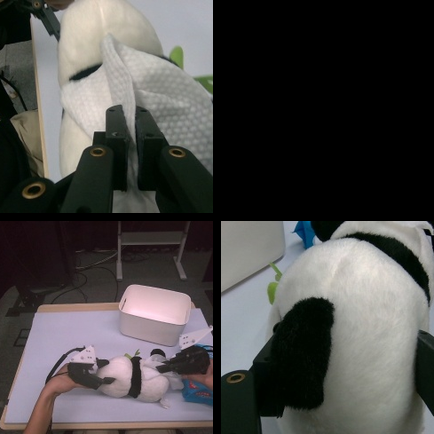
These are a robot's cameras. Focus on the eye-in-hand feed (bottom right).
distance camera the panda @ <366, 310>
3 in
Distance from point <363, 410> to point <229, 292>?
12 in
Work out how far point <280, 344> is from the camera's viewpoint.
3 in
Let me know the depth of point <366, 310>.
3 in
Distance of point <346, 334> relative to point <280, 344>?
1 in
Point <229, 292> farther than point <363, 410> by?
9 in
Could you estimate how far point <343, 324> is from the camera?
3 in
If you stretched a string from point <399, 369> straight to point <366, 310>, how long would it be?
1 in
